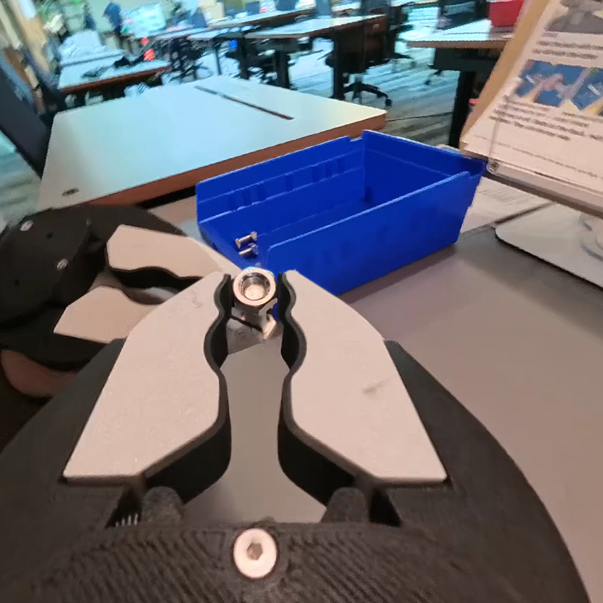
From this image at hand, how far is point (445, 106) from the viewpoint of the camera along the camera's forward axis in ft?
11.556

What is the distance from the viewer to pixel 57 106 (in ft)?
7.981

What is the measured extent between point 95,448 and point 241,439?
9.79 inches

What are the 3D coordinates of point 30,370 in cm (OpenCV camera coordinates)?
(-16.3, 4.2, 19.8)

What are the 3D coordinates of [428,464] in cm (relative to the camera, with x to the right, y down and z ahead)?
(2.2, 2.9, 6.9)

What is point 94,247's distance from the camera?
0.174 metres

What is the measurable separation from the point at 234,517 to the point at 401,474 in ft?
0.751

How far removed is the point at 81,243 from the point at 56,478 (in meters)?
0.145

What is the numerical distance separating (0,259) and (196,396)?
16.6 centimetres

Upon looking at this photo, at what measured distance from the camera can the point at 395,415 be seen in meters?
0.078

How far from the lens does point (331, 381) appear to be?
0.275 feet

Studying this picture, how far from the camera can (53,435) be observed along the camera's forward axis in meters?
0.064

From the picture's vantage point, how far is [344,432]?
73 millimetres

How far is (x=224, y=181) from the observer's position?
1.587 feet

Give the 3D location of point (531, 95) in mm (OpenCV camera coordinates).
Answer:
(229, -210, 404)

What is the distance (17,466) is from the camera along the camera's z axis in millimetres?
59

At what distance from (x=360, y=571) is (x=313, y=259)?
0.328 m
